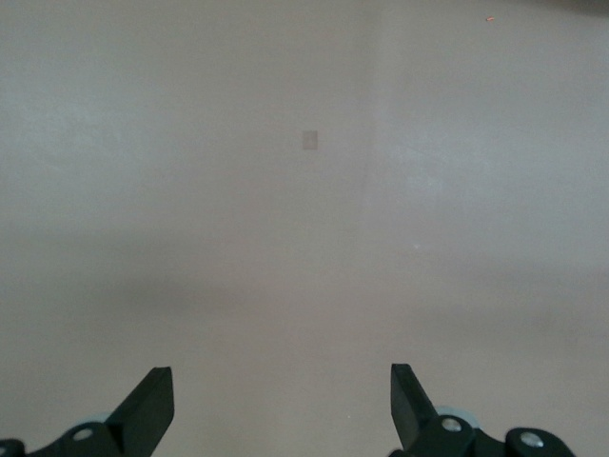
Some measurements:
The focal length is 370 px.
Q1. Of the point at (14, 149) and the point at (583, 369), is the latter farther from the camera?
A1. Yep

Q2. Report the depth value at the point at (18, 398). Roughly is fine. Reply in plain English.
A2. From where the picture was taken, the point at (18, 398) is about 60 cm away.

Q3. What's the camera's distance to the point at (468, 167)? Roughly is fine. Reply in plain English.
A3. From the viewpoint of this photo, the point at (468, 167) is 60 cm away.

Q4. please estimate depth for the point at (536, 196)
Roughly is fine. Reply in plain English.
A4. The range from the camera to the point at (536, 196) is 61 cm.

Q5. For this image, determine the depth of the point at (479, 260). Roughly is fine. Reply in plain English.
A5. The point at (479, 260) is at a depth of 62 cm.

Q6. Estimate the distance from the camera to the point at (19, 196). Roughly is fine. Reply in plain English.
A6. The distance between the lens and the point at (19, 196) is 56 cm.

